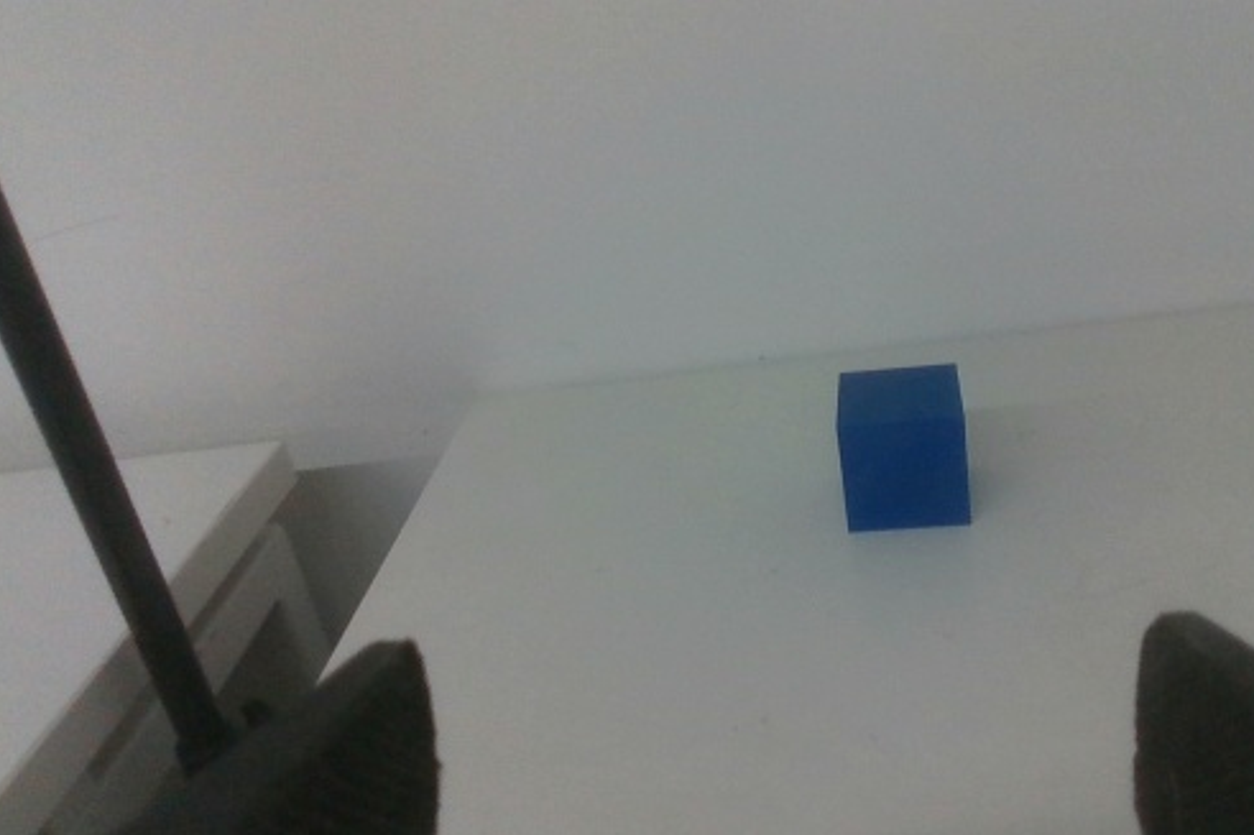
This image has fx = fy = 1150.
width of the blue cube near <905, 448>? (in cm) Answer: 4.9 cm
Now find how far the blue cube near <905, 448> is from the thin dark rod near <70, 394>. (in cm) Answer: 31.0 cm
Find the distance between the thin dark rod near <70, 394> and the camera. (in cm) Answer: 42.1 cm
